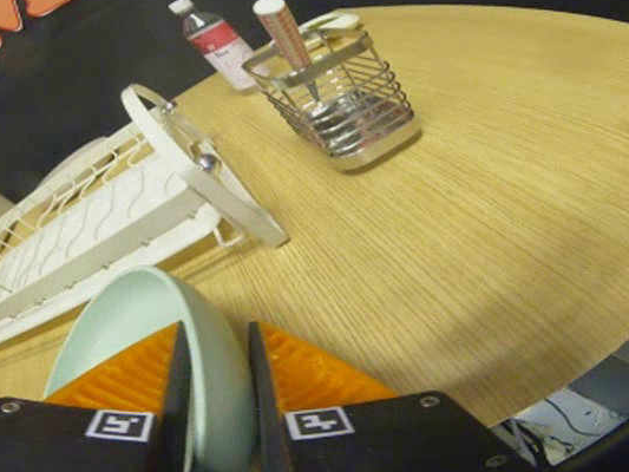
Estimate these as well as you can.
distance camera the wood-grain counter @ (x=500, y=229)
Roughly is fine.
About 172 millimetres.
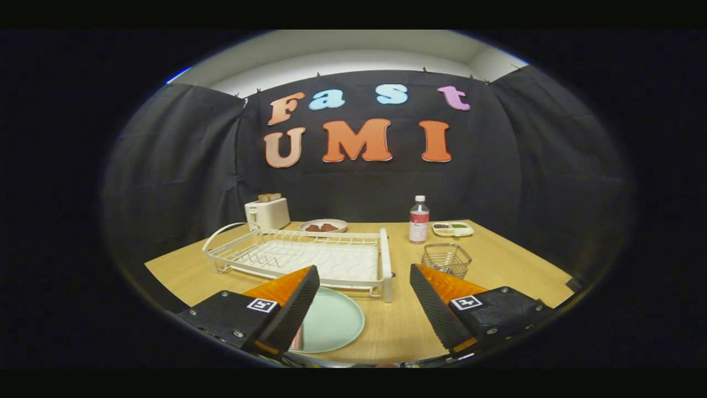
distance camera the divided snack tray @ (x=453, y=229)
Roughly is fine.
About 634 millimetres.
